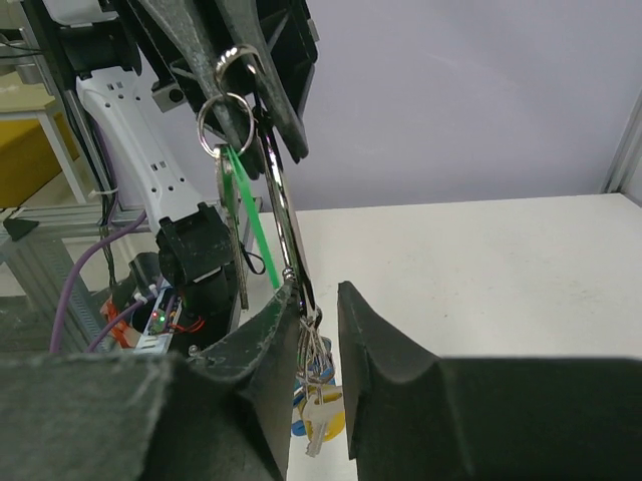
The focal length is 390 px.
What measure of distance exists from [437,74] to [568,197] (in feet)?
1.15

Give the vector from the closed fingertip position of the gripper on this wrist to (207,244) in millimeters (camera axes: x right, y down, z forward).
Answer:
(-132, -17, 302)

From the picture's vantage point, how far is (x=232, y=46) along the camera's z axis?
117mm

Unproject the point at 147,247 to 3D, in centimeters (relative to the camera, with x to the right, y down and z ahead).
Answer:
(-32.9, 0.7, 73.3)

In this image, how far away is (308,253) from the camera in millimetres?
633

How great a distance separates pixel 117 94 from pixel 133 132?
0.05 meters

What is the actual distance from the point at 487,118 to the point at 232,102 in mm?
715

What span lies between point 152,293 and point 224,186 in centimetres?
50.8

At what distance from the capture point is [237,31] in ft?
0.37

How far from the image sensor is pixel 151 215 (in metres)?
0.44

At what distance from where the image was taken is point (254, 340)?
0.290ft

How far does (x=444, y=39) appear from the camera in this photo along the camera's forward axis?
63.7cm

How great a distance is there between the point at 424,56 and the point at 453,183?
0.841 ft

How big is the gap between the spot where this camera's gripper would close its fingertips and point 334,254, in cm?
48.0

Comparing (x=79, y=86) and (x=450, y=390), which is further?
(x=79, y=86)

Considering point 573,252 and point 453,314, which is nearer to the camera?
point 453,314

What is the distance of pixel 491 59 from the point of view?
2.151 ft

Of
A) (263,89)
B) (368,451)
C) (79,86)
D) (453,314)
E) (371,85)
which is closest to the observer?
(368,451)

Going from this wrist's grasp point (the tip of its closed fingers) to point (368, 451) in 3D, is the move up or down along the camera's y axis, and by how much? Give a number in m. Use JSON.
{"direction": "down", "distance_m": 0.019}

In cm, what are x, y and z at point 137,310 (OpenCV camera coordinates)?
(-26.0, 9.4, 54.8)

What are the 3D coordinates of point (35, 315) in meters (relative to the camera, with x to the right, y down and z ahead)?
(-0.600, 0.151, 0.808)

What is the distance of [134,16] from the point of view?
16.3 centimetres

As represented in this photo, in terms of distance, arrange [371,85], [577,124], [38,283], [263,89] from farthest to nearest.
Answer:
1. [38,283]
2. [577,124]
3. [371,85]
4. [263,89]

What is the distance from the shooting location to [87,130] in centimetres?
65.6

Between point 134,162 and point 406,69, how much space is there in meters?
0.47

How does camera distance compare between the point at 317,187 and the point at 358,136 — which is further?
the point at 317,187

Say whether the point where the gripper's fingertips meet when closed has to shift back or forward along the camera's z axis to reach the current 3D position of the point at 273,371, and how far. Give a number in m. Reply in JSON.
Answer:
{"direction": "back", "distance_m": 0.082}
